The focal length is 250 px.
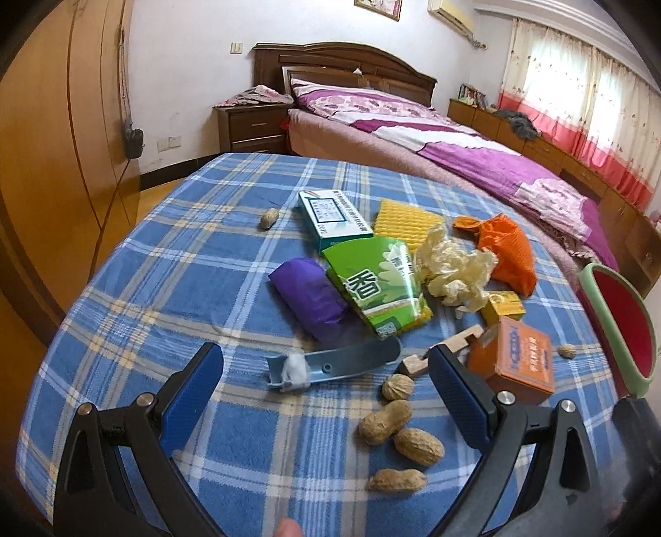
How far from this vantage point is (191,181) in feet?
0.98

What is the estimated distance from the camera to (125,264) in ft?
0.59

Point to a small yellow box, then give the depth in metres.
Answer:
(504,308), 0.173 metres

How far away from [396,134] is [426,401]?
1151 mm

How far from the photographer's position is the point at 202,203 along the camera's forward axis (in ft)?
0.88

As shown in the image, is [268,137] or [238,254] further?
[268,137]

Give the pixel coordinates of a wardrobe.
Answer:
(61,145)

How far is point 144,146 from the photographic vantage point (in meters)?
1.27

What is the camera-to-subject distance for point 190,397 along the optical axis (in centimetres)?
7.5

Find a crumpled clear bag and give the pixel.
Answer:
(454, 269)

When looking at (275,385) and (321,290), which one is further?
(321,290)

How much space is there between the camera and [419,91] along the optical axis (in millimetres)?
2127

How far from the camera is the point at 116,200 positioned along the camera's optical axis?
2.391 feet

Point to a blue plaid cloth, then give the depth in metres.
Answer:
[173, 256], 0.198 metres

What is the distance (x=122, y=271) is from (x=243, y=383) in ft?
0.52

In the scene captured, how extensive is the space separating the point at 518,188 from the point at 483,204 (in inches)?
18.93

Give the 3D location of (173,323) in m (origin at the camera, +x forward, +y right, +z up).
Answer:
(0.151, -0.107, -0.035)

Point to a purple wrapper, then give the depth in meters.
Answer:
[311, 298], 0.156 meters

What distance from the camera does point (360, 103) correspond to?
151.1 centimetres

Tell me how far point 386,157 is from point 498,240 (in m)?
0.86

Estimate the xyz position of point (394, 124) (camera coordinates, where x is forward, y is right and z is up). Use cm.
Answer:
(119.3, 36.7, 81.8)

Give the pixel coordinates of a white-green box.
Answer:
(334,219)

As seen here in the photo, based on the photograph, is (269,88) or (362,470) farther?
(269,88)
